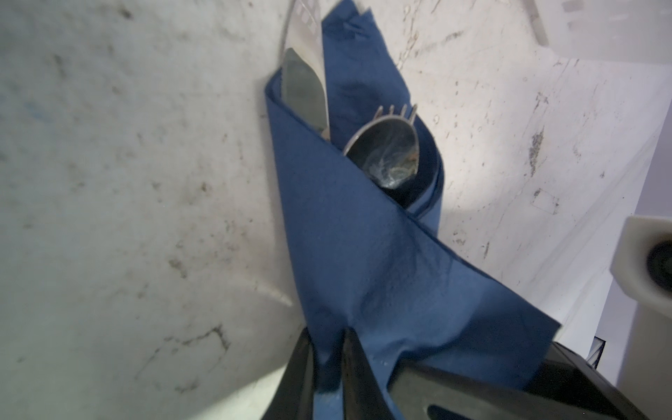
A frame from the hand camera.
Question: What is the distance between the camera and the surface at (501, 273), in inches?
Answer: 6.8 in.

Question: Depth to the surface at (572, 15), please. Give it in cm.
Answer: 10.5 cm.

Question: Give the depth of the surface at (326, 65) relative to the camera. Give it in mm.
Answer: 76 mm.

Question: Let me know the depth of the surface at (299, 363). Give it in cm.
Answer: 7.4 cm.

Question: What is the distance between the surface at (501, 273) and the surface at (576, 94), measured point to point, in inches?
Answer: 5.2 in.

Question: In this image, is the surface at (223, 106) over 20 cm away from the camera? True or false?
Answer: False.

